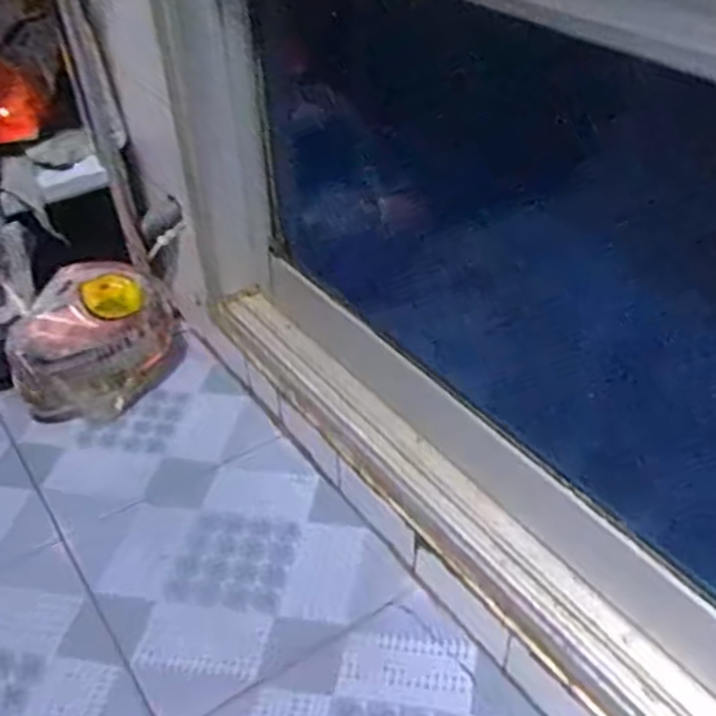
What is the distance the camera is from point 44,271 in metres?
1.12

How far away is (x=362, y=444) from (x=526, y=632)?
0.28 metres

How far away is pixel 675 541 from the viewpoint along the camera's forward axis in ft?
2.19

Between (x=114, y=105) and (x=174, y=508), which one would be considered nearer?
(x=174, y=508)

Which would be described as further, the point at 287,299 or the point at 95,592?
the point at 287,299

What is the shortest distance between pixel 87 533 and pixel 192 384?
273 millimetres

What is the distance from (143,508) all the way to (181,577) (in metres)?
0.12

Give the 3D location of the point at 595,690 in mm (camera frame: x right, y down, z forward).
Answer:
(202, 283, 676)

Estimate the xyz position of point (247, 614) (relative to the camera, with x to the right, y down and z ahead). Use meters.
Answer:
(-0.117, 0.272, 0.855)

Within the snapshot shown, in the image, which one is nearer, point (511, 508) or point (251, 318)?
point (511, 508)

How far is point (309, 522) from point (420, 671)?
235mm

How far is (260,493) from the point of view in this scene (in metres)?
1.00

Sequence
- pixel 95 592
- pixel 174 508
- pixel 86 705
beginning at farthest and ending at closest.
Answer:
pixel 174 508, pixel 95 592, pixel 86 705

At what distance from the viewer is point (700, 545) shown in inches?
26.01

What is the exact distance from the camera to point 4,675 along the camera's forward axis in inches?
31.50

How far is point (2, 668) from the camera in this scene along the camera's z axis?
811 millimetres

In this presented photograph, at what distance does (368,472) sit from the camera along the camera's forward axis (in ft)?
2.93

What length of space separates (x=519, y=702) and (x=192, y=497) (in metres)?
0.45

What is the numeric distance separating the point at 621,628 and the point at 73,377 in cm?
76.7

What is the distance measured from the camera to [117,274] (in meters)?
1.12

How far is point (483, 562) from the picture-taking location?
760mm

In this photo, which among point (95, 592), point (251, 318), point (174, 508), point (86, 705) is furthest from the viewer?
point (251, 318)

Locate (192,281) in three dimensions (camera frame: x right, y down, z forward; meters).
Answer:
(-0.247, -0.113, 1.229)
